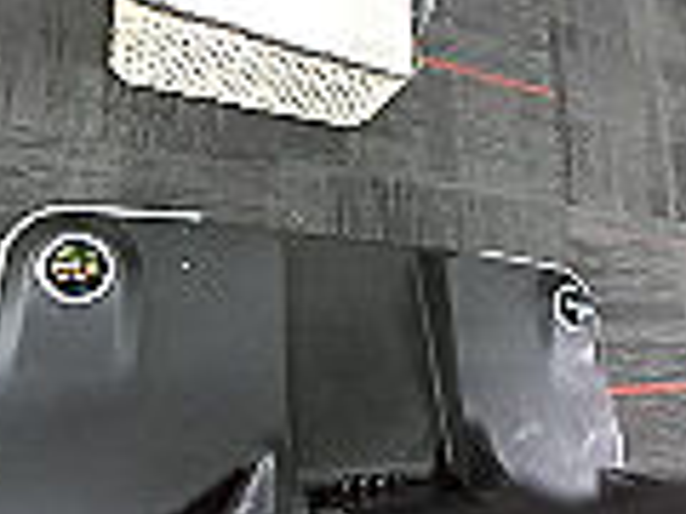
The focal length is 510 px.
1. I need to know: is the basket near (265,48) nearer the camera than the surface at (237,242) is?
no
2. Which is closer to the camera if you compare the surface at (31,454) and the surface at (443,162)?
the surface at (31,454)
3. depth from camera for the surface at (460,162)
about 96.7 cm
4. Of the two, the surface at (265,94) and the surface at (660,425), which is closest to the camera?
the surface at (265,94)
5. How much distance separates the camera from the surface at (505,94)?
about 105.0 cm
